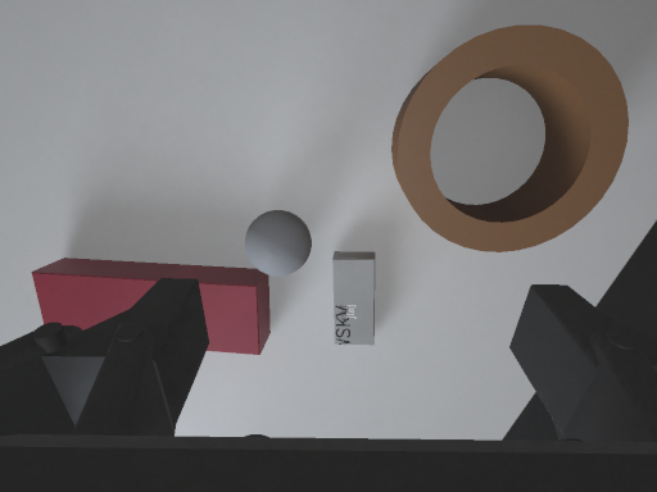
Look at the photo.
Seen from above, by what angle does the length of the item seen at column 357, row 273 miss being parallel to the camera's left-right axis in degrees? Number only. 89
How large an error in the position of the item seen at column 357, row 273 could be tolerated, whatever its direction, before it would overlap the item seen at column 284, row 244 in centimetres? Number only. 1.5
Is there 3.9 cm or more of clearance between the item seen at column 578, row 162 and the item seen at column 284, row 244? yes
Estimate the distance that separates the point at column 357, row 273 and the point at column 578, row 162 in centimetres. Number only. 13.7
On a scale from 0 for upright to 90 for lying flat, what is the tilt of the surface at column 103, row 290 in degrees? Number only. 90
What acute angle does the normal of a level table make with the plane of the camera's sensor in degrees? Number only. 71
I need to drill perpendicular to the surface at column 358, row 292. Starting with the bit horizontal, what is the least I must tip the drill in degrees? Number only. 90
